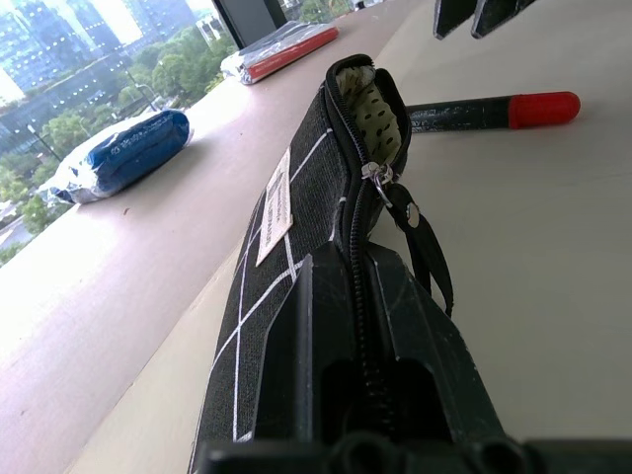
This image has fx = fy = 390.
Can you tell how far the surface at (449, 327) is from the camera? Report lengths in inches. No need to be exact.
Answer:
Around 3in
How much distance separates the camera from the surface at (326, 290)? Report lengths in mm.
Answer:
Around 71mm
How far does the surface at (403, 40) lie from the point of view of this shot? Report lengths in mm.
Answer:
Around 427mm
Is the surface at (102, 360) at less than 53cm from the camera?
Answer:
Yes
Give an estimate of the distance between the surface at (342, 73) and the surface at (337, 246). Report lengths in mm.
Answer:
Around 88mm
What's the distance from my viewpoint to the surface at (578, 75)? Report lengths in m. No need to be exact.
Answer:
Around 0.24m
